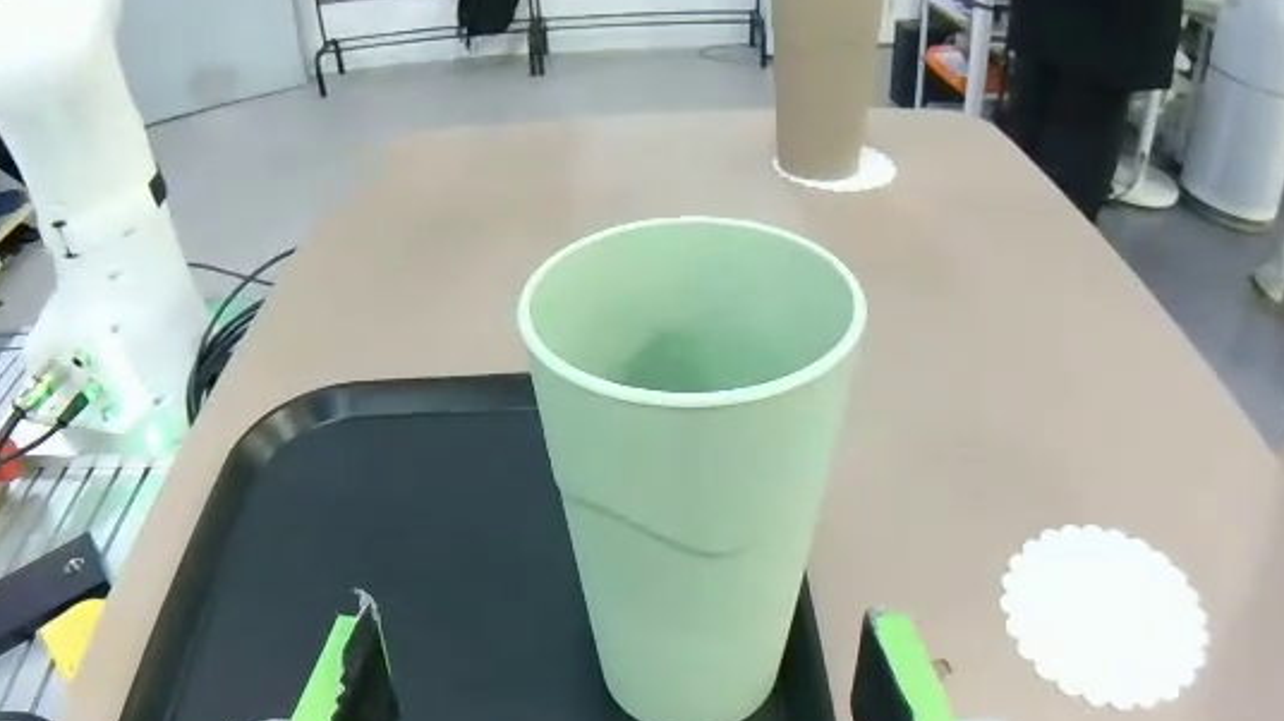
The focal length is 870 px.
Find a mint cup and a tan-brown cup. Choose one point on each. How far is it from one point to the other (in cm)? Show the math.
Mint cup: pixel (691, 346), depth ≈ 26.9 cm
Tan-brown cup: pixel (830, 5), depth ≈ 54.4 cm
Gap across the image ≈ 28.4 cm
Depth gap = 54.4 − 26.9 = 27.5 cm
Distance = √(gap across the image² + depth gap²) = √(28.4² + 27.5²) = 39.5 cm
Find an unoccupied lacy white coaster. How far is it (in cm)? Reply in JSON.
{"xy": [1112, 623], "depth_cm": 30.9}
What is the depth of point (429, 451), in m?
0.417
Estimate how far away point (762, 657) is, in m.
0.267
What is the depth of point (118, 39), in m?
3.421
